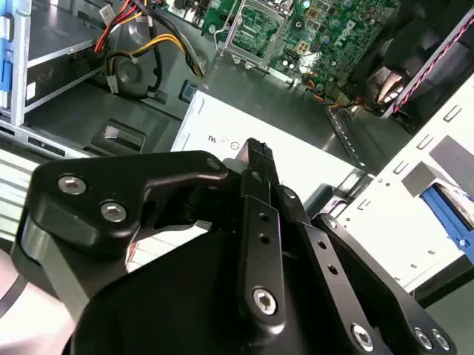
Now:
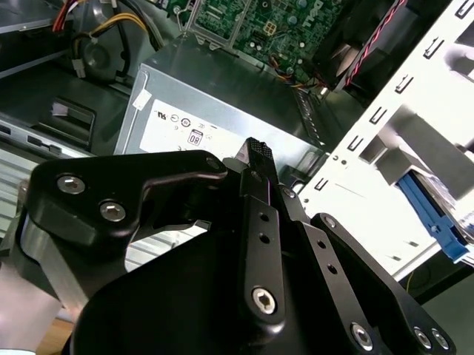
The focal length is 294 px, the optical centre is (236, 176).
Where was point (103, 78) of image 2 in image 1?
[134, 93]
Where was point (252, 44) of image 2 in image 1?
[285, 63]
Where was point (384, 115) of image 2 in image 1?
[431, 141]
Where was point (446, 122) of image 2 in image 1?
[469, 136]
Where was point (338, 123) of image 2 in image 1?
[374, 142]
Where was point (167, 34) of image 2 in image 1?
[200, 52]
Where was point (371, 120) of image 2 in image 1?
[418, 147]
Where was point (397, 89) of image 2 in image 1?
[445, 118]
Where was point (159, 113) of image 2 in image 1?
[210, 136]
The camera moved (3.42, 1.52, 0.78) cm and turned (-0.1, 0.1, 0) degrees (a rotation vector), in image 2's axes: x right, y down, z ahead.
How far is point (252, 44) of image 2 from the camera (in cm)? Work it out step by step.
Same point in image 1: (285, 63)
Lens distortion: small
Corrected for the turn = (285, 63) rotated by (0.1, -0.1, 0) degrees = (285, 62)
Parallax in x = 285 − 252 = 33 px
Pixels from centre = 285 − 236 = 49 px
Depth = (focal length × move right − pixels from centre × move ahead) / parallax = (294 × 3.42 − 49 × 0.78) / 33 = (1005.48 − 38.22) / 33 = 967.26 / 33 = 29.3 cm
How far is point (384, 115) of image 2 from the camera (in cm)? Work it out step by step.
Same point in image 1: (431, 141)
Lens distortion: small
Corrected for the turn = (431, 141) rotated by (0.1, -0.1, 0) degrees = (430, 141)
Parallax in x = 430 − 384 = 46 px
Pixels from centre = 430 − 236 = 194 px
Depth = (focal length × move right − pixels from centre × move ahead) / parallax = (294 × 3.42 − 194 × 0.78) / 46 = (1005.48 − 151.32) / 46 = 854.16 / 46 = 18.6 cm
